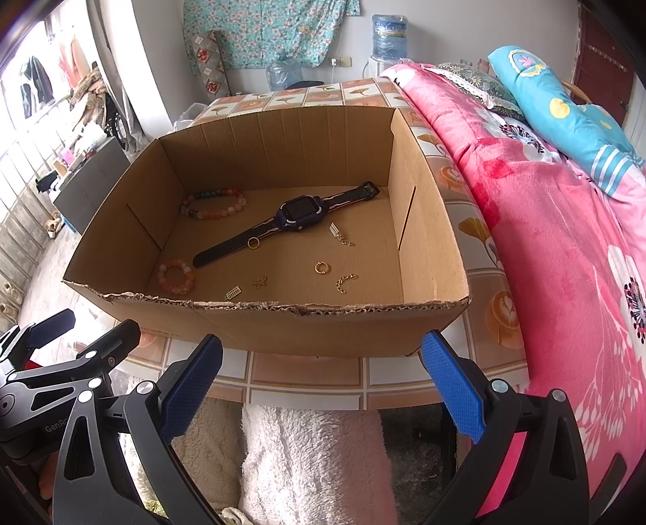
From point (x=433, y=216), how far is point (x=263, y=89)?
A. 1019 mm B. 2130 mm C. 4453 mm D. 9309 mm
B
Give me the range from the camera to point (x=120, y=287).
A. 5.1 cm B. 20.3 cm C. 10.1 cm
B
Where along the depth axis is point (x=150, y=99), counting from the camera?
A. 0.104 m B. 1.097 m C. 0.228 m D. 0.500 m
B
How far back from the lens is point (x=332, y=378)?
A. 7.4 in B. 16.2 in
A
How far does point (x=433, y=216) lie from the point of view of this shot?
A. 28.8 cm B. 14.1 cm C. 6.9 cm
B
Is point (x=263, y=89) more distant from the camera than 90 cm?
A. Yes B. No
A
